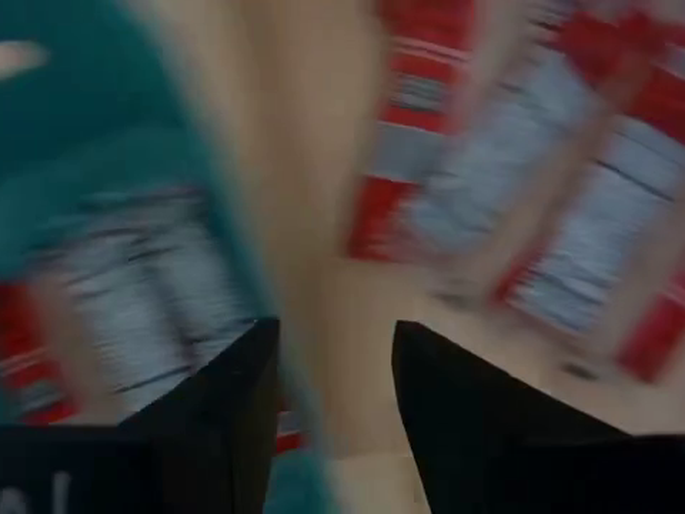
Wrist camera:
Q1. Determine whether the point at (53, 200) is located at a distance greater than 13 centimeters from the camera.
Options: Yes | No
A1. Yes

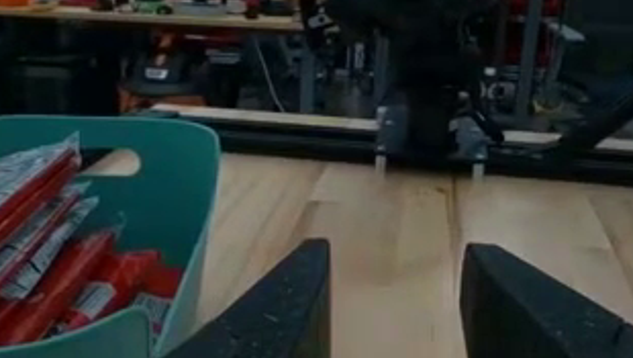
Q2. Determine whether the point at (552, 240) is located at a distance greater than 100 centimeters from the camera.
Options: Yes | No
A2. No

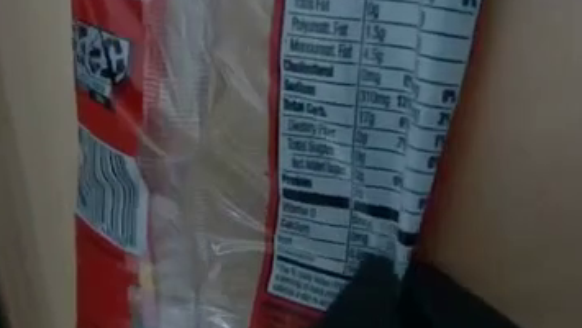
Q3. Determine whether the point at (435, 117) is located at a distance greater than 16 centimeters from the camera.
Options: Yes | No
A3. No

